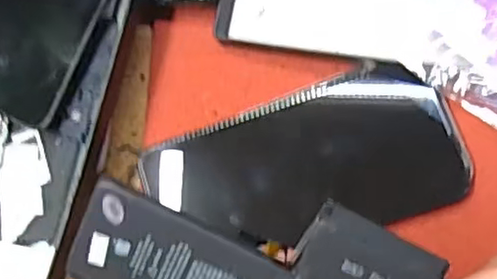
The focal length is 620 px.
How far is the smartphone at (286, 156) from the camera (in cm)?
30.2
